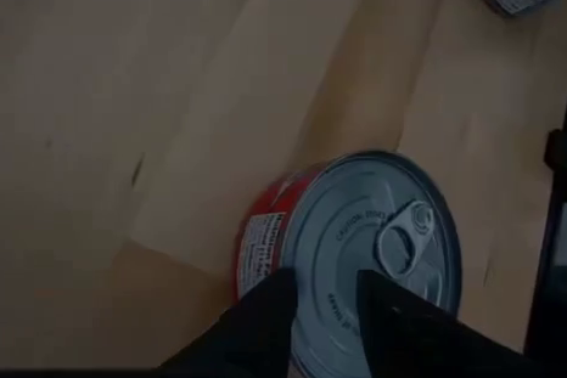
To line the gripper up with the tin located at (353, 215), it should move 0.009 m to the right and 0.016 m up.
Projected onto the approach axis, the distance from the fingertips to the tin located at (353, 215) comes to 0.015 m.
